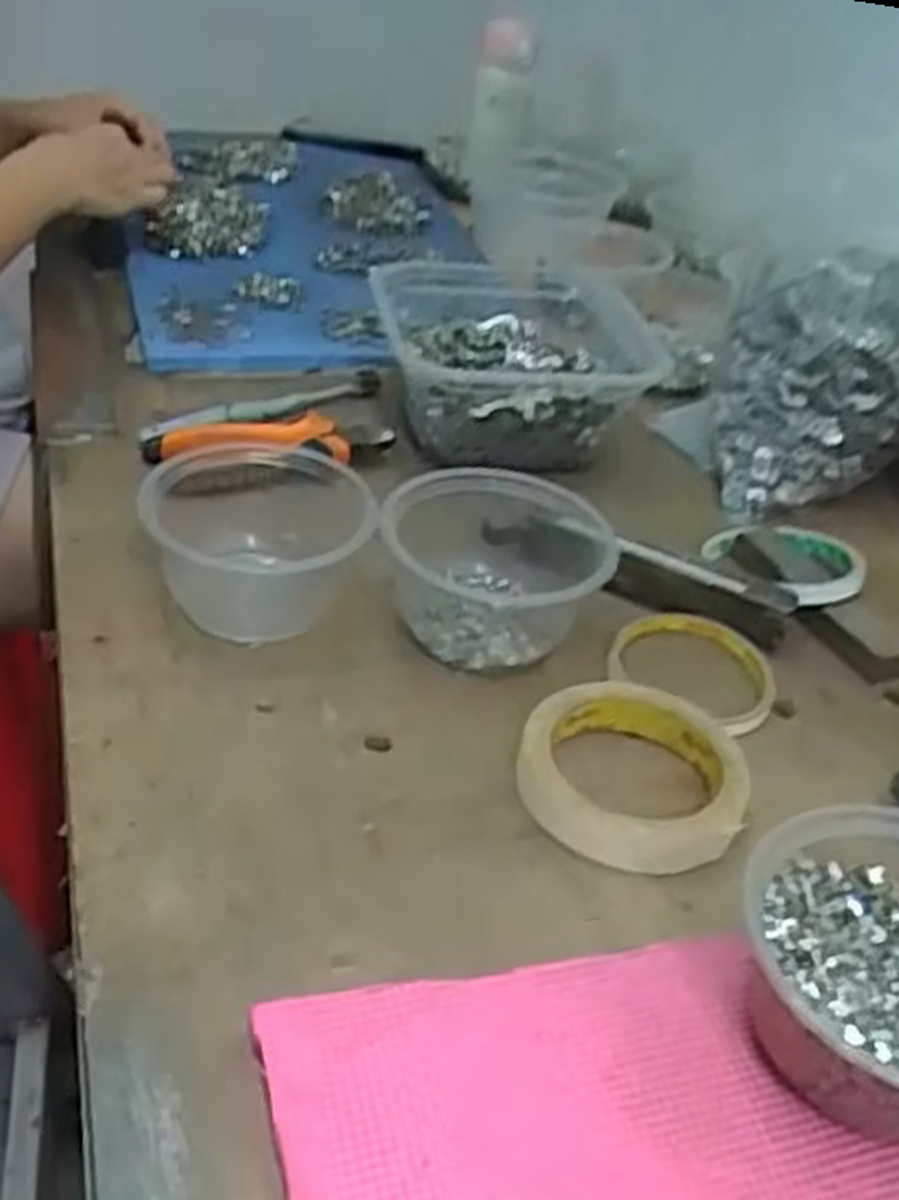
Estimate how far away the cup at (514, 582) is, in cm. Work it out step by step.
Opposite edges: (388, 555), (620, 555)
Real size ≈ 12.0 cm
Apparent size = 620 - 388 = 232 px
Focal length ≈ 1180 px
Depth = focal length * real size / apparent size = 1180 * 12.0 / 232 = 61.0 cm
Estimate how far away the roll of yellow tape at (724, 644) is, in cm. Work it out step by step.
Opposite edges: (619, 630), (775, 702)
Real size ≈ 8.7 cm
Apparent size = sqrt((775 - 619)^2 + (702 - 630)^2) = 172 px
Depth = focal length * real size / apparent size = 1180 * 8.7 / 172 = 59.7 cm
